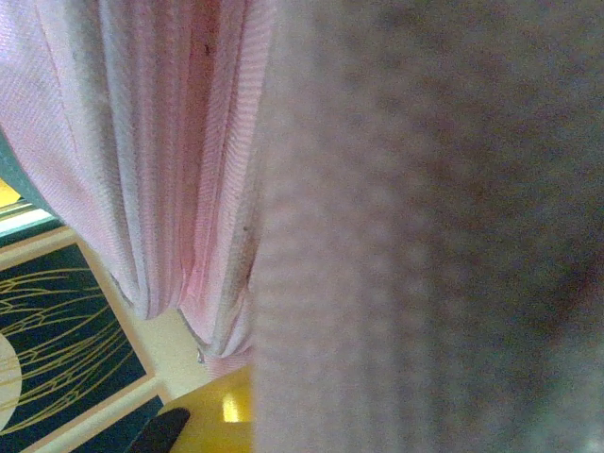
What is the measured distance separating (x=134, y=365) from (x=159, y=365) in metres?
0.044

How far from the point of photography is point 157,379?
2.284ft

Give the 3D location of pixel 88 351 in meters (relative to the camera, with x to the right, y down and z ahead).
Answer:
(-0.394, 0.223, 0.681)

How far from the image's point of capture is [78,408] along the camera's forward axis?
0.639 m

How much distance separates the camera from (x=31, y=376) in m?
0.637

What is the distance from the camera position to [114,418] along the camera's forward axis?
64.8 cm

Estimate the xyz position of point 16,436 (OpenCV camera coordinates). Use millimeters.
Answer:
(-459, 331, 595)

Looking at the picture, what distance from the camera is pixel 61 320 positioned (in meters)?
0.690

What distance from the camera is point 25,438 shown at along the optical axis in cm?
59.8

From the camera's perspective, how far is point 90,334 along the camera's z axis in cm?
69.5

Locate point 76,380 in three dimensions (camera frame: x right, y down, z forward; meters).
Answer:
(-0.399, 0.267, 0.655)

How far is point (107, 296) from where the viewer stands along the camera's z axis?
73.4 centimetres

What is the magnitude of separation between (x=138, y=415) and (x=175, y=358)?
0.113 m

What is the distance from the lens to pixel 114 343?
2.300 ft
